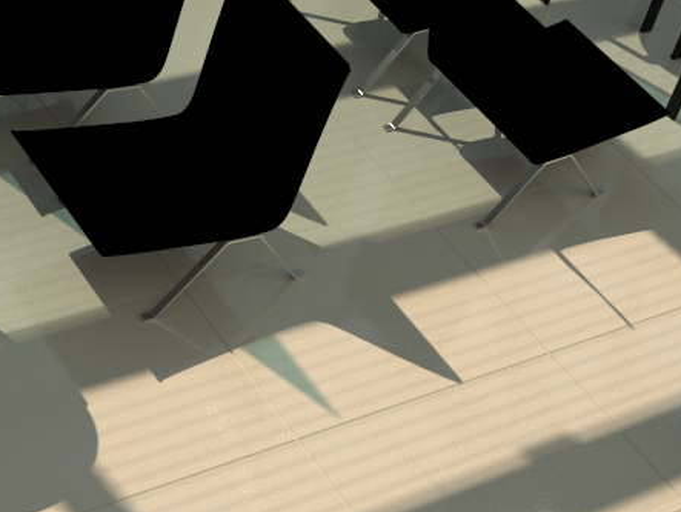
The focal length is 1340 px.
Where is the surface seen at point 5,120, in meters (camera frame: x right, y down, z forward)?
(-1.34, -0.53, 5.61)

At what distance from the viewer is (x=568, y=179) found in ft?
19.9

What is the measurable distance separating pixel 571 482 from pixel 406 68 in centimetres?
245

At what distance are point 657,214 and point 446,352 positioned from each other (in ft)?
4.67

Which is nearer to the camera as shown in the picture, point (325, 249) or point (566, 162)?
point (325, 249)

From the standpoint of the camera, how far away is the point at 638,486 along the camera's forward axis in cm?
472

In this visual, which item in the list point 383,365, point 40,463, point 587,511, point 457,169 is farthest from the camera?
point 457,169

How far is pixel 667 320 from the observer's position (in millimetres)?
5464

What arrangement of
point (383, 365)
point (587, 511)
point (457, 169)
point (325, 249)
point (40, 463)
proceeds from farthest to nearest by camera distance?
point (457, 169)
point (325, 249)
point (383, 365)
point (587, 511)
point (40, 463)

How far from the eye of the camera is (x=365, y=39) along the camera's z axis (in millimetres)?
6587

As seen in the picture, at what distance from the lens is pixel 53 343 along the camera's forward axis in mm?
4702

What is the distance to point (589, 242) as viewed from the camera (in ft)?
18.9

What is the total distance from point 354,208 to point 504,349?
0.91 meters

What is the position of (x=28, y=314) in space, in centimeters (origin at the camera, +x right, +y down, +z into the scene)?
(-110, 20, 479)

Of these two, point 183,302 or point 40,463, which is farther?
point 183,302

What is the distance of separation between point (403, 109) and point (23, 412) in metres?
2.38

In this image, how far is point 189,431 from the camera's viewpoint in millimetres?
4510

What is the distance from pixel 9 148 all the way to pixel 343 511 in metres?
2.11

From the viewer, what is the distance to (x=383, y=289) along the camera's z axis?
5.27 meters

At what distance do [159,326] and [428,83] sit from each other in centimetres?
182

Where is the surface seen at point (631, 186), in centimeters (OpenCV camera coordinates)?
(125, -28, 611)

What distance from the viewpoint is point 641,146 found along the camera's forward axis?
20.9ft

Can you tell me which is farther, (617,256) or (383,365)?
(617,256)
